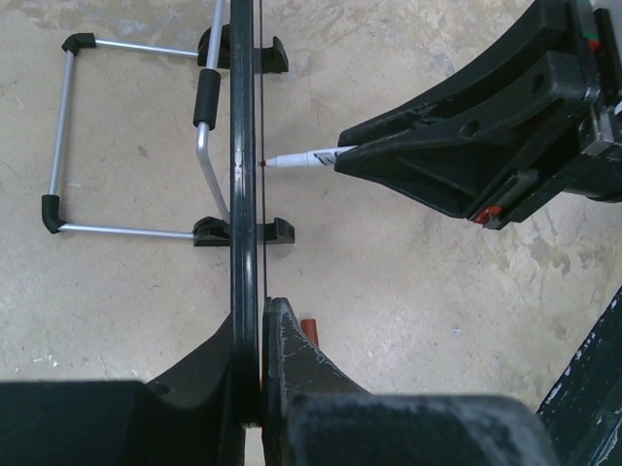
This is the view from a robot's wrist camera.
<question>Does point <404, 23> lie farther from the camera than point <134, 81>? (Y/N)</question>
<answer>Y</answer>
<question>How far is point <384, 215> from me, looking through this camera?</question>
<answer>Around 35.7 cm</answer>
<question>Measure how far point <404, 23> and point <384, 215> are from each other.</question>
<answer>Around 20.1 cm</answer>
<question>From the camera's viewpoint, is point <299, 340> closer in than point <516, 365>? (Y/N)</question>
<answer>Y</answer>
<question>In three-dimensional space, how far apart are point <516, 365> and point <210, 286>?</question>
<answer>Around 26.7 cm</answer>
<question>Where along the depth axis is point <247, 283>, counting from the camera?</question>
<answer>Around 9.7 cm</answer>
